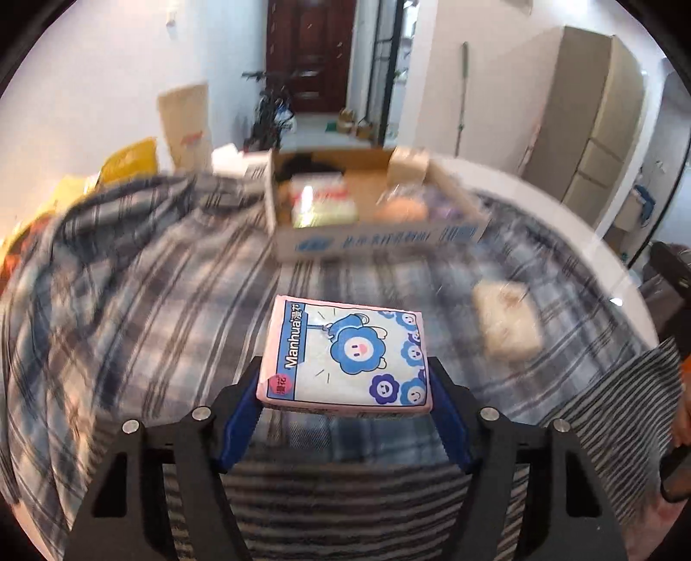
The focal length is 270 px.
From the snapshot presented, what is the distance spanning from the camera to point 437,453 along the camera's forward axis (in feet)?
0.487

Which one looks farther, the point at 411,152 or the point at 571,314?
the point at 411,152

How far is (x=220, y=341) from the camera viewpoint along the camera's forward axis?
19.3 centimetres

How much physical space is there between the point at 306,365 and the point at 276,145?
1.953 meters

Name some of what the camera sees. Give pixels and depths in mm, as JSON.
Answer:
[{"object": "plaid shirt", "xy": [143, 302], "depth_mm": 199}, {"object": "pink tissue pack", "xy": [346, 356], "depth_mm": 103}]

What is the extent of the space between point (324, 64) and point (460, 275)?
407.3 cm

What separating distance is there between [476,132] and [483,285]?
1.613 metres

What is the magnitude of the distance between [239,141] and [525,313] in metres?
2.617

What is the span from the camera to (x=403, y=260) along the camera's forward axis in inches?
10.52

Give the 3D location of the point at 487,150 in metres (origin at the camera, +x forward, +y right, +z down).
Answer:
(1.397, 0.944, -0.931)

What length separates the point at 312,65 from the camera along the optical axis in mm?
2732

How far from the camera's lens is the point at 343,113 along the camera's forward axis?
2809 millimetres

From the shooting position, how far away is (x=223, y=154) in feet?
3.690

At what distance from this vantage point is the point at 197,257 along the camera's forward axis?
0.242 meters

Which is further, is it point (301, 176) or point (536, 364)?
point (301, 176)

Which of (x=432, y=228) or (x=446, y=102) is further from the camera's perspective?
(x=446, y=102)

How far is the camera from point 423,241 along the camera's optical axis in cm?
28.0

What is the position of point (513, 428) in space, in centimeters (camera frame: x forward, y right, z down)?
(6.2, 5.2, 4.2)
